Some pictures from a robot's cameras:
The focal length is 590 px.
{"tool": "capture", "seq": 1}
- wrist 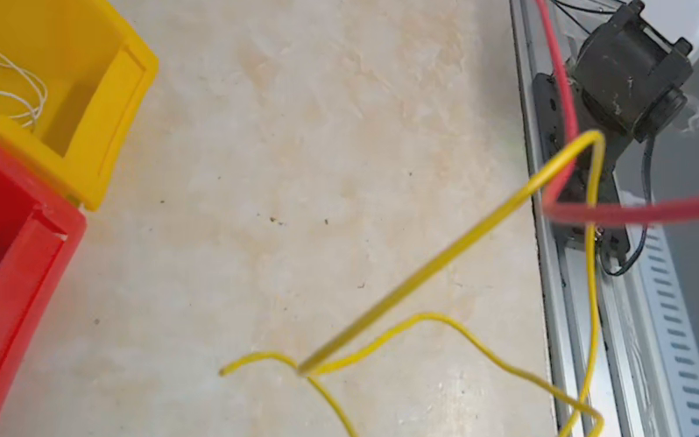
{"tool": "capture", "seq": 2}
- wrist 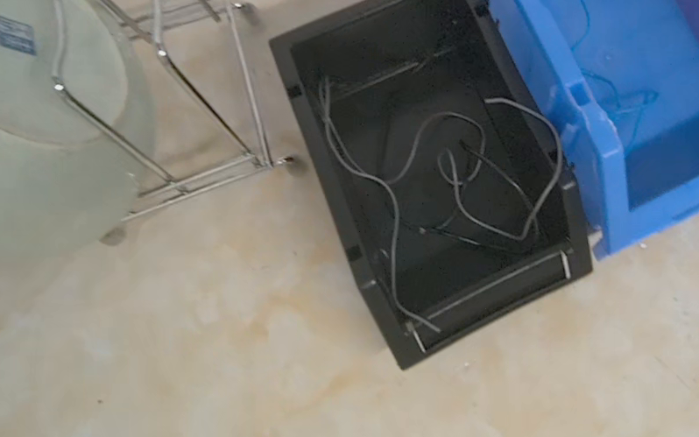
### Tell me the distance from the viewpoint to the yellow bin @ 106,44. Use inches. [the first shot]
About 15.9 in from the camera.

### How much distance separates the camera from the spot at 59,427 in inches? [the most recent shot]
Around 15.2 in.

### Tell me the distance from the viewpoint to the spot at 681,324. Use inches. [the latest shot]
Approximately 13.0 in.

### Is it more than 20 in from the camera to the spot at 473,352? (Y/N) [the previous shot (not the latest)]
N

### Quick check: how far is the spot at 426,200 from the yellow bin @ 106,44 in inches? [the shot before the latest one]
About 9.5 in.

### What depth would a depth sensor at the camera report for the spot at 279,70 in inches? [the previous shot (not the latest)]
It's roughly 19.3 in from the lens.

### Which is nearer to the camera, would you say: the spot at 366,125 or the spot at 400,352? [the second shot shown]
The spot at 400,352, I think.

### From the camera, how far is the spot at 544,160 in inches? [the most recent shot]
Roughly 11.4 in from the viewpoint.

